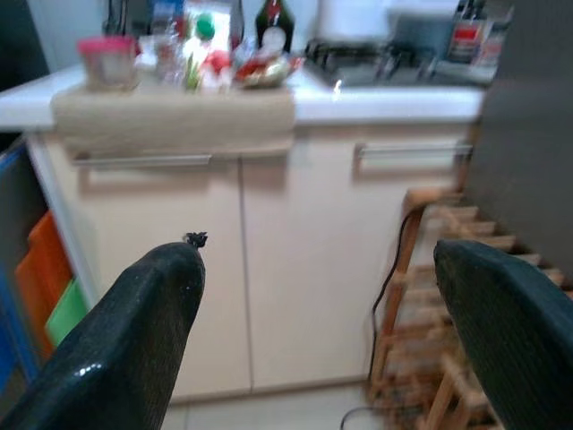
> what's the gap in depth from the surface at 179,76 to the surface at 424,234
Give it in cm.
Around 13.0 centimeters.
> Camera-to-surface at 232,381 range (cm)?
Around 81.8 centimeters.
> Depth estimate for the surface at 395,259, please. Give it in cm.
Around 70.3 centimeters.
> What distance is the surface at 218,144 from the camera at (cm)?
Around 51.3 centimeters.
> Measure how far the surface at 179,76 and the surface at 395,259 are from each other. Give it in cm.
Around 49.5 centimeters.
